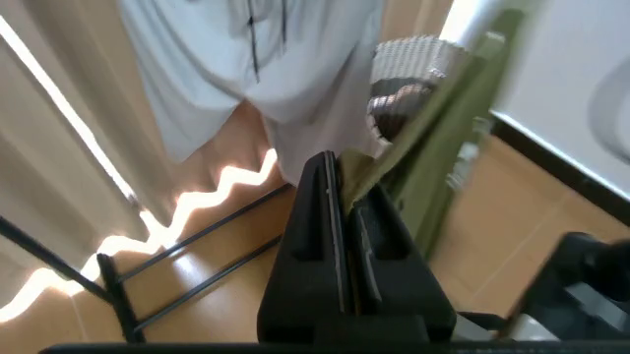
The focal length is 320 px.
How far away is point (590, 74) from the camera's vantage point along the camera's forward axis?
101.9 centimetres

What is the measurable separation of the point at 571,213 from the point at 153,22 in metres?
1.429

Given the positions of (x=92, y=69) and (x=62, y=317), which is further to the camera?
(x=62, y=317)

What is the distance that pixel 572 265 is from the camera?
19.75 inches

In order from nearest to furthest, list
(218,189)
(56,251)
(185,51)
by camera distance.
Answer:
1. (185,51)
2. (56,251)
3. (218,189)

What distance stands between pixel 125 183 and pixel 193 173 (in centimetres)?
22.2

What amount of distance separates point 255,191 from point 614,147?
1219 mm

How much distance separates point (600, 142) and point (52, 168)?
1612mm

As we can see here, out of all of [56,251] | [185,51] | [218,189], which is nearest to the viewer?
[185,51]

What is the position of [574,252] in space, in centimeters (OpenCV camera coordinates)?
(41.9, 11.9, 51.4)

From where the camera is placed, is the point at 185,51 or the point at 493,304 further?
the point at 493,304

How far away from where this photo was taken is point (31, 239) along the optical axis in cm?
60.9

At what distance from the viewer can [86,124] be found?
697 millimetres

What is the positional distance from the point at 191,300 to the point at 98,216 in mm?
368

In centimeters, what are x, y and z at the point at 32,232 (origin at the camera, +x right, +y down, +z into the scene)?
(-72.1, 14.1, 82.7)

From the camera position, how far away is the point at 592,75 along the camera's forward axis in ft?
3.331

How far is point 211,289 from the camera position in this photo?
0.996 meters

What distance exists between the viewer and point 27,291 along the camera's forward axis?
38.14 inches

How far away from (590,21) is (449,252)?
0.820 m

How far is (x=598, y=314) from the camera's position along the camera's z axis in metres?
0.454

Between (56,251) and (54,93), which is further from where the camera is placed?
(56,251)

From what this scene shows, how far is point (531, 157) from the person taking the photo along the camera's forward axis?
1281 mm

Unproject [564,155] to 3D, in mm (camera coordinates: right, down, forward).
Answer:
(928, -81, 1184)
